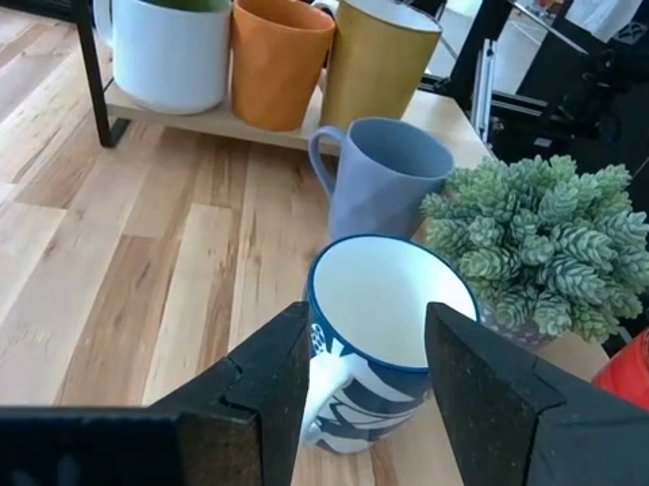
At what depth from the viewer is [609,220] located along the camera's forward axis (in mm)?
266

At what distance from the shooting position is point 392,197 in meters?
0.32

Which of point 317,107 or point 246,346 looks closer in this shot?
point 246,346

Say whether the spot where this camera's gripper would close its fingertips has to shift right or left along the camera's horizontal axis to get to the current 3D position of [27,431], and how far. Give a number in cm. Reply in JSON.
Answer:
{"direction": "left", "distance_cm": 3.6}

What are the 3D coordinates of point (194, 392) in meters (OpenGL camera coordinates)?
(-0.019, -0.022, -0.064)

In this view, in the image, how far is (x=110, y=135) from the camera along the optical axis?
405 millimetres

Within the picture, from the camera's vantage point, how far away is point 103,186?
1.217 feet

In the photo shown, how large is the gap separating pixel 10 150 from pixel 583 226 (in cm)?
44.7

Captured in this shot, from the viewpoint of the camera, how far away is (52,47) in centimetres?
53.0

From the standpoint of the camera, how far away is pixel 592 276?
24.5 centimetres

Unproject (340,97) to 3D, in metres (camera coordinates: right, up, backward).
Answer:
(0.015, 0.136, -0.409)

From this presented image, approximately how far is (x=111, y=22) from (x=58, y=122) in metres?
0.11

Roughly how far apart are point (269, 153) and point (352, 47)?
0.15m

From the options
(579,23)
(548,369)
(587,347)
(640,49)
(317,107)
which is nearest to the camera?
(548,369)

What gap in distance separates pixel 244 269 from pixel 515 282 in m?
0.20

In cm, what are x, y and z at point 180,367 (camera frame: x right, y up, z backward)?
(-8.8, -7.6, -26.7)

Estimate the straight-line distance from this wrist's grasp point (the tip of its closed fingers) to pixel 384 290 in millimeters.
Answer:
111

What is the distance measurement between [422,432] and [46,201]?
12.75 inches

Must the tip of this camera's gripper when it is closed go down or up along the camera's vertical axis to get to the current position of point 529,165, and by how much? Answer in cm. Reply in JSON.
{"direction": "up", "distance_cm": 7.2}

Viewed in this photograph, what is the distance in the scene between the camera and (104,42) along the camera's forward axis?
0.38 metres

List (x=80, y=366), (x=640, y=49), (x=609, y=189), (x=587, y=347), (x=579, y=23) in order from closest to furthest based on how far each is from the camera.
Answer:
(x=80, y=366), (x=609, y=189), (x=587, y=347), (x=640, y=49), (x=579, y=23)

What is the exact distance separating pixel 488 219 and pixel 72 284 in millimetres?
276

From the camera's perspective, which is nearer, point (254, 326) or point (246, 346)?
point (246, 346)

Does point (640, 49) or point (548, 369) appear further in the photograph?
point (640, 49)

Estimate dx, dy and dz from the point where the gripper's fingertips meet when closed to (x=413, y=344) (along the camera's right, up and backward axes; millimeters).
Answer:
(28, -26, -88)

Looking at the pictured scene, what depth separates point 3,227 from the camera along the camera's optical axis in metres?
0.31

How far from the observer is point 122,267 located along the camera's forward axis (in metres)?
0.31
